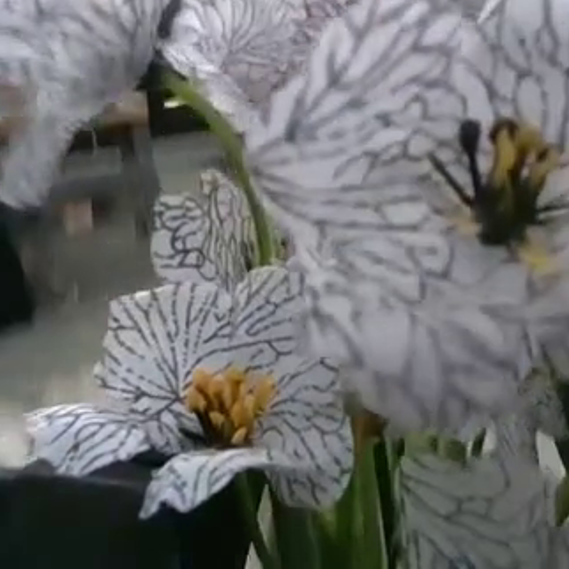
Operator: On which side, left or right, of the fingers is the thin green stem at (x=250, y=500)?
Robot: Left.
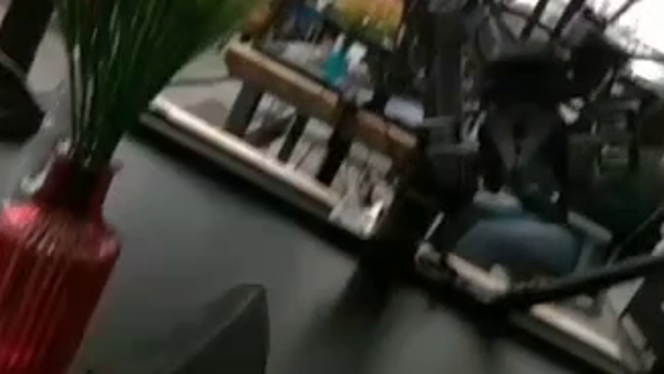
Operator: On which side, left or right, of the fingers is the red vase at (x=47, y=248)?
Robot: Left.
